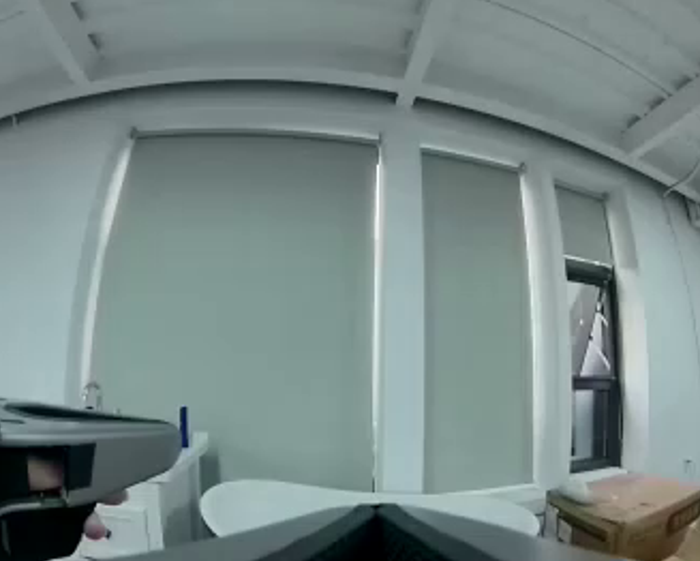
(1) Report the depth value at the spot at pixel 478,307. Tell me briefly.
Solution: Approximately 1.81 meters.
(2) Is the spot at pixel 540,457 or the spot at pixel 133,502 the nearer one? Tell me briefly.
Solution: Should be the spot at pixel 133,502.
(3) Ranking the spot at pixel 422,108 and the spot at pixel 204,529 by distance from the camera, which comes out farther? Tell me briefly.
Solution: The spot at pixel 422,108, by depth.
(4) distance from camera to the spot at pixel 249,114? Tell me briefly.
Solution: 1.86 meters, roughly.
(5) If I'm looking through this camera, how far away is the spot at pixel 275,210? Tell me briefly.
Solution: Looks like 1.84 meters.
